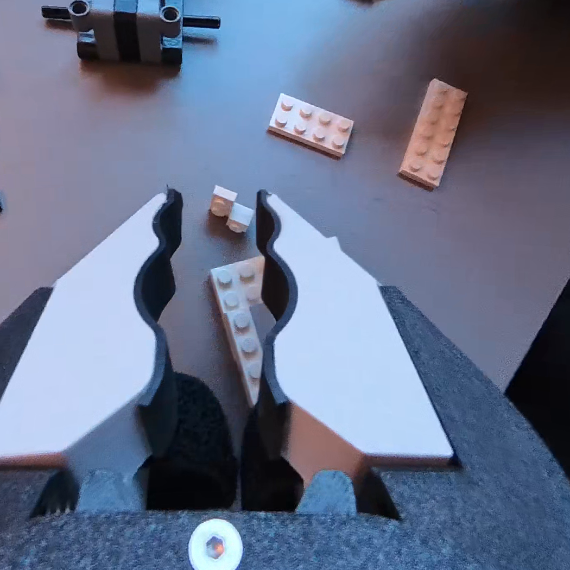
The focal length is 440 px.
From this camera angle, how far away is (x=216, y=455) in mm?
140

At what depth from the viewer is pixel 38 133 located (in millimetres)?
146

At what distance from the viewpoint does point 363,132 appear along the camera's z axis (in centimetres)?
18.2

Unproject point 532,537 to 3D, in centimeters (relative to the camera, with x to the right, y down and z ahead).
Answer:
(3.0, 3.1, 6.3)

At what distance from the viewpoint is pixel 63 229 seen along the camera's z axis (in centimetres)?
14.3

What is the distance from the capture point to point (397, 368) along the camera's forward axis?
82 mm

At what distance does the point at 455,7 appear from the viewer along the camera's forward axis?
0.678 feet

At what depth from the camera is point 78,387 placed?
7.0cm

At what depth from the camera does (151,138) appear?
15.7 centimetres

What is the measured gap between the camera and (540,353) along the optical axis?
21.0 cm
